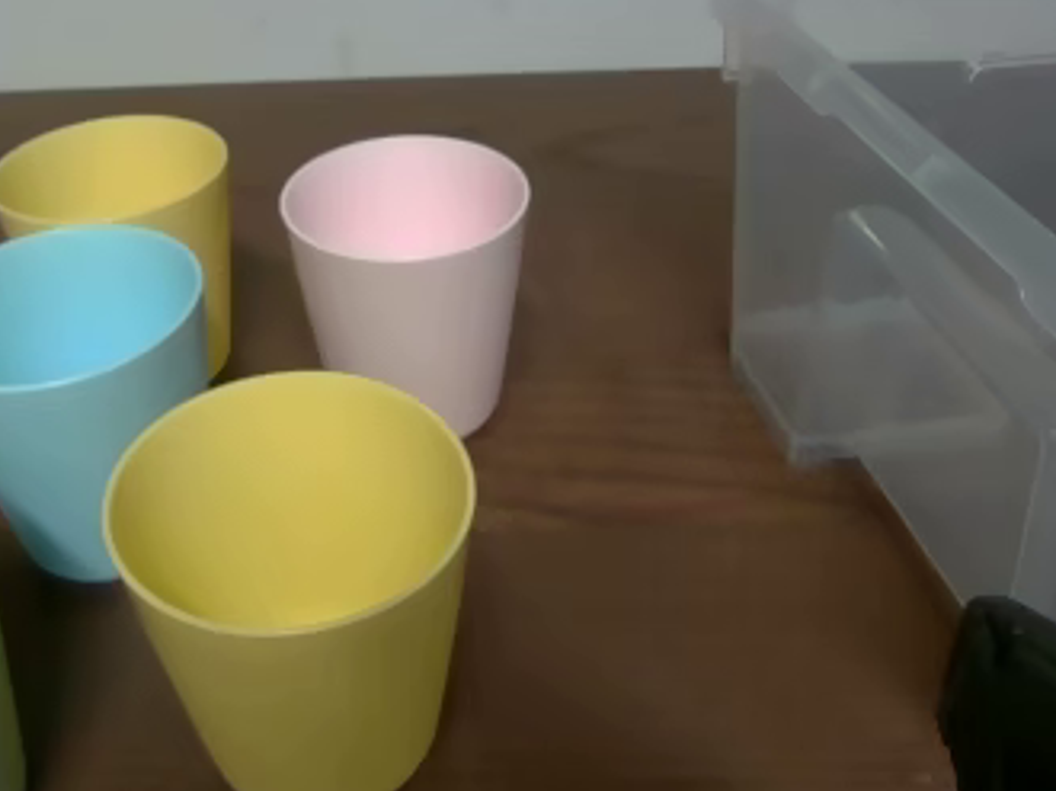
Prompt: In a left-to-right scan of the image, is the yellow cup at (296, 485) met before or after the midpoint?
Response: Before.

Prompt: Is the yellow cup most distant from the right or left edge of the photo?
Response: Right.

